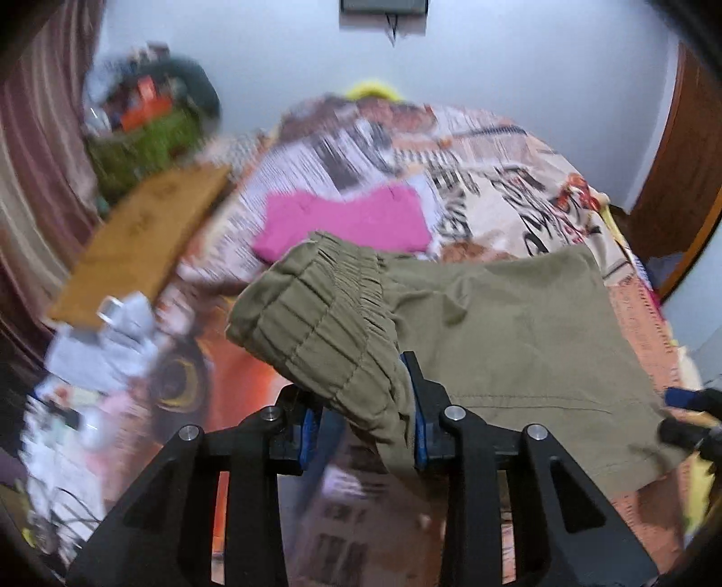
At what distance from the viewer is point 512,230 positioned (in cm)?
32.2

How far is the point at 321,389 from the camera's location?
0.08 metres

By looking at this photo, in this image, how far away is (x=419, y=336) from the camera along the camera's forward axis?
0.504ft

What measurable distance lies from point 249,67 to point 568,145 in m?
1.94

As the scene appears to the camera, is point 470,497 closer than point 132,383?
Yes

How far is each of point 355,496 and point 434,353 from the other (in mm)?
95

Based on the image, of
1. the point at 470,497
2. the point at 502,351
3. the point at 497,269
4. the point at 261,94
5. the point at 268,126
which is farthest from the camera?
the point at 268,126

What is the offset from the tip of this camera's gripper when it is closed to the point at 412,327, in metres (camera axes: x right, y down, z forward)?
(0.029, -0.014, 0.027)

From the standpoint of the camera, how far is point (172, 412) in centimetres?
19.8

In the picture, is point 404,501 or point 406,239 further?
point 406,239

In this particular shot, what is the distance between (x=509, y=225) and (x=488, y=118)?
0.47 meters

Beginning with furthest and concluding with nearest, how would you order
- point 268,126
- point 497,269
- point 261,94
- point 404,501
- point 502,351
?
point 268,126 > point 261,94 > point 497,269 > point 502,351 > point 404,501

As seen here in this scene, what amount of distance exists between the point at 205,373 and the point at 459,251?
12.02 inches

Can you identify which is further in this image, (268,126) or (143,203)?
(268,126)

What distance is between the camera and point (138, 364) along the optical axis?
29.2 centimetres

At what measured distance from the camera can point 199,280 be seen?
0.28 meters

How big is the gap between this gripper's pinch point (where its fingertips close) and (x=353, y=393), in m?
0.05

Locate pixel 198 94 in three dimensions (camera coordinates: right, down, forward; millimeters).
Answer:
(-863, -1037, 986)

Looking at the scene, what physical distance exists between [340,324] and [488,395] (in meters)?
0.10

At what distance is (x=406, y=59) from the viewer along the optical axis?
1007 mm

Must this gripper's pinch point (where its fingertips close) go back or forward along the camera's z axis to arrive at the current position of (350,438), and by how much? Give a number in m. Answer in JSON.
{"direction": "forward", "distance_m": 0.033}

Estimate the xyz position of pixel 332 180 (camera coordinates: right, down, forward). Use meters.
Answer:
(-0.059, -0.217, 0.514)

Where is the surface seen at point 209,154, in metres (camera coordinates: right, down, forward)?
(-0.524, -0.467, 0.759)

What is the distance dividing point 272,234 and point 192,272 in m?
0.14

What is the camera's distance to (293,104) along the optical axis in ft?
3.94

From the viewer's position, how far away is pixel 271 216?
419 millimetres

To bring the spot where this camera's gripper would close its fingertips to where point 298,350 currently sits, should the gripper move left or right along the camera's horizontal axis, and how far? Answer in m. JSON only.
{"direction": "left", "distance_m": 0.019}
